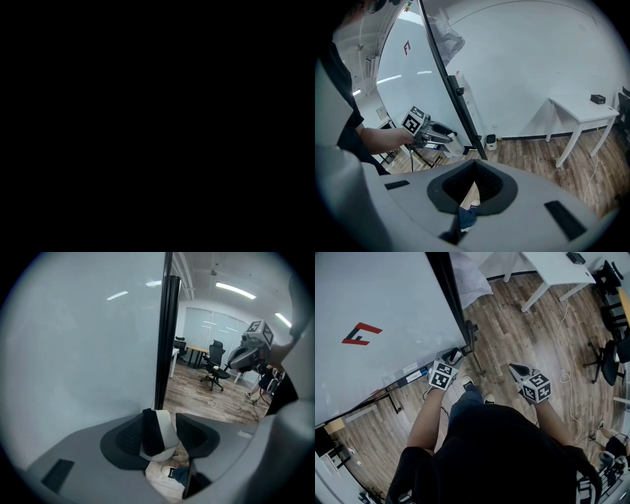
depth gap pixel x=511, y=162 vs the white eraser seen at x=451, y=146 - 68 cm
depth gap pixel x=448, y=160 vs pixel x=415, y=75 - 117 cm
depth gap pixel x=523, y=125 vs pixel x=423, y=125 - 87 cm
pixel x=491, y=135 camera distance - 140 cm
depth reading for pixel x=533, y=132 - 110 cm
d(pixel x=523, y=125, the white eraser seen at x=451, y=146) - 122 cm
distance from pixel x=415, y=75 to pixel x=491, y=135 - 137 cm
